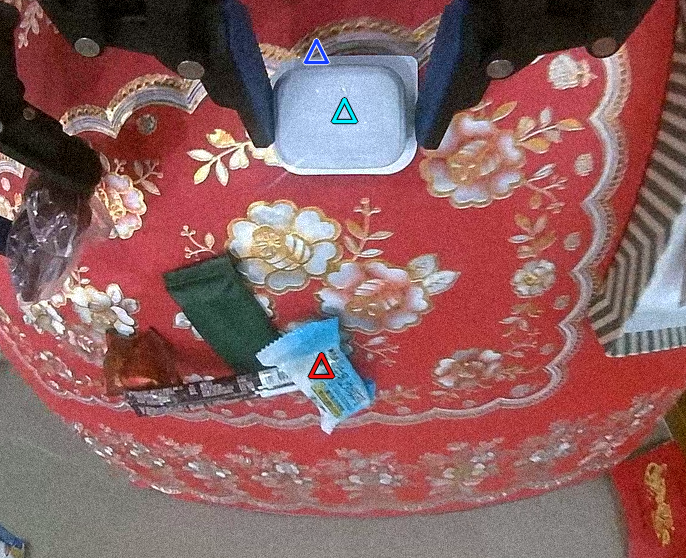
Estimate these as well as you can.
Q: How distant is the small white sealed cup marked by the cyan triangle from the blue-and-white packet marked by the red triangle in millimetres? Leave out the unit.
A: 147
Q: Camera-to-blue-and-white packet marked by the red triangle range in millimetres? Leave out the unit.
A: 209
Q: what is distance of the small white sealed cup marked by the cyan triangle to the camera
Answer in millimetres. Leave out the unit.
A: 105
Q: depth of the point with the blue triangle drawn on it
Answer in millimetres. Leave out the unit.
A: 128
